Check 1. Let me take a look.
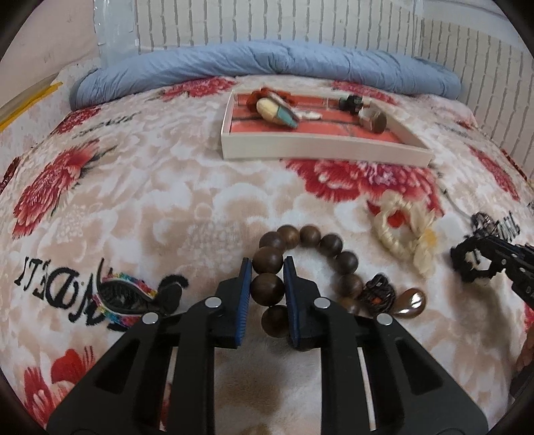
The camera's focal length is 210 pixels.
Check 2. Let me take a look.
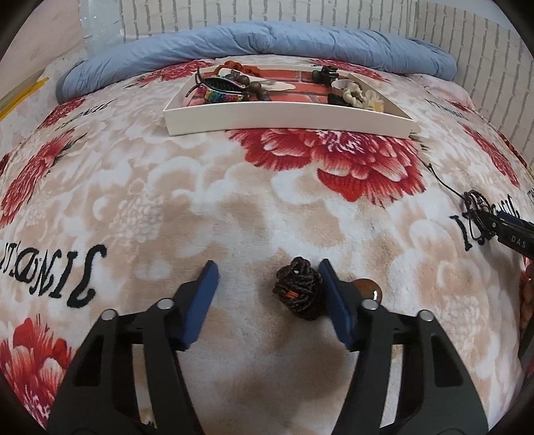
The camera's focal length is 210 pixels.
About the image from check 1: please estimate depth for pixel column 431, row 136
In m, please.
approx. 0.368 metres

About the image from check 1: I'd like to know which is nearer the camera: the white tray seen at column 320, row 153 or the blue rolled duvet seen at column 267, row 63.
the white tray

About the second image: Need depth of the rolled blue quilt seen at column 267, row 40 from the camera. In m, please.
approx. 0.554 metres

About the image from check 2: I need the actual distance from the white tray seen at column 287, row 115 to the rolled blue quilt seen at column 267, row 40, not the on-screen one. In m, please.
approx. 0.620 metres

